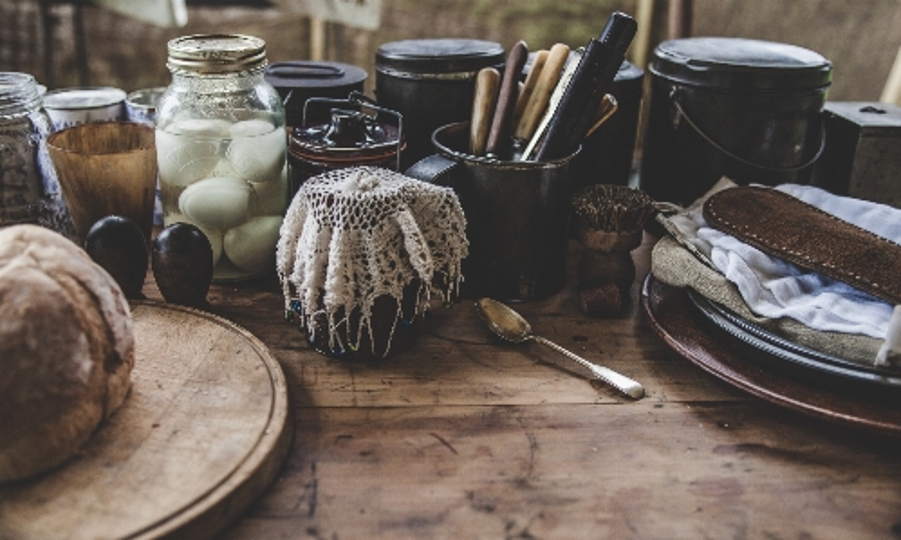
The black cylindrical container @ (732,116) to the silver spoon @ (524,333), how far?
Just about 260 mm.
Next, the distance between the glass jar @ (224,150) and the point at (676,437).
About 371 mm apart.
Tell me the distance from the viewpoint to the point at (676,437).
Roughly 687 mm from the viewpoint.
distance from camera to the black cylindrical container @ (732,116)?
That's 884 mm.
